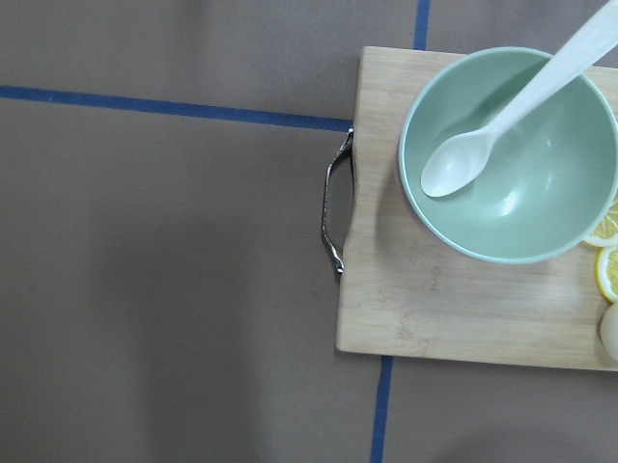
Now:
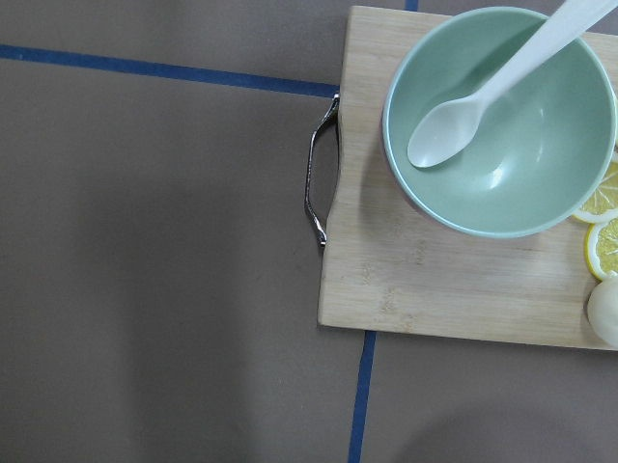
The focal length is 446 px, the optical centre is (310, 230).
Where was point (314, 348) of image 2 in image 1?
[333, 374]
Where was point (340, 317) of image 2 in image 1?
[358, 343]
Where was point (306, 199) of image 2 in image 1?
[323, 228]
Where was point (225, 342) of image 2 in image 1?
[246, 370]
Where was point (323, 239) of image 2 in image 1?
[340, 267]
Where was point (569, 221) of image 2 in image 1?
[579, 245]
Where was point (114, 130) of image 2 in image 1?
[139, 166]
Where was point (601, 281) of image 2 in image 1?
[612, 303]
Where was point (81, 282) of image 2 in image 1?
[106, 312]
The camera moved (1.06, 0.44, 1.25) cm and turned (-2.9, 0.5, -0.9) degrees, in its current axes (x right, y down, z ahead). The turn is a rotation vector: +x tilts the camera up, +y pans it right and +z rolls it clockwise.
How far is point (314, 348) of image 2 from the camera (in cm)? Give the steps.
Same point in image 1: (333, 374)
Lens distortion: small
With the camera's turn undone = (333, 374) rotated by (2.9, -0.5, 0.9) degrees = (327, 350)
Parallax in x = 327 - 314 = 13 px
Pixels from centre = 327 - 310 = 17 px
Depth = (focal length * move right - pixels from centre * move ahead) / parallax = (446 * 1.06 - 17 * 1.25) / 13 = (472.76 - 21.25) / 13 = 451.51 / 13 = 34.7 cm
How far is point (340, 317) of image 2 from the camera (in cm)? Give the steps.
Same point in image 1: (358, 343)
Lens distortion: small
With the camera's turn undone = (358, 343) rotated by (2.9, -0.5, 0.9) degrees = (352, 320)
Parallax in x = 352 - 340 = 12 px
Pixels from centre = 352 - 310 = 42 px
Depth = (focal length * move right - pixels from centre * move ahead) / parallax = (446 * 1.06 - 42 * 1.25) / 12 = (472.76 - 52.5) / 12 = 420.26 / 12 = 35.0 cm
